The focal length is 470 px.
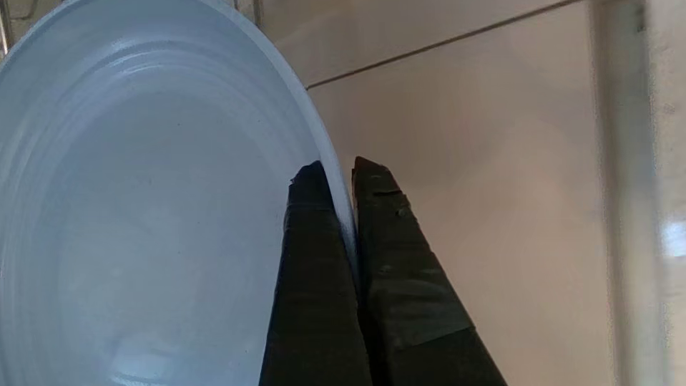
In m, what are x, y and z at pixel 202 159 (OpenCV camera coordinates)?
(-0.052, -0.012, 0.168)

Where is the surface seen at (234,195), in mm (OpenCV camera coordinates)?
(-39, 1, 162)

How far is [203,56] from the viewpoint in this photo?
0.160m

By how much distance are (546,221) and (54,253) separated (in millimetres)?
303

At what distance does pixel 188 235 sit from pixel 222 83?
5.8 cm

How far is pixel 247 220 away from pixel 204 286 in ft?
0.106

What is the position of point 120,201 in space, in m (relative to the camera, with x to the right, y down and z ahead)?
(-0.091, 0.004, 0.181)

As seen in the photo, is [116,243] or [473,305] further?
[473,305]

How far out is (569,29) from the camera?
300 millimetres

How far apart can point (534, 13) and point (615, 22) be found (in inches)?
2.13

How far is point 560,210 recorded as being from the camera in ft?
1.064

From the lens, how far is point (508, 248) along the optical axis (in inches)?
14.19

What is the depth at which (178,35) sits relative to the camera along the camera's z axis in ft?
0.532

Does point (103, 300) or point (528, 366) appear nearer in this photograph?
point (103, 300)

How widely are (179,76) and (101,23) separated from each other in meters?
0.039

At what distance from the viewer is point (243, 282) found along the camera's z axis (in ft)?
0.531

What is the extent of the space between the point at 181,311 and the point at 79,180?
0.237ft

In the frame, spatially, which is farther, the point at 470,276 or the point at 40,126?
the point at 470,276

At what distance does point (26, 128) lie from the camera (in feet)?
0.619

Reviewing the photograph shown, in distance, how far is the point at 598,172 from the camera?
0.299 m

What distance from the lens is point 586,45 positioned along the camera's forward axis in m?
0.293
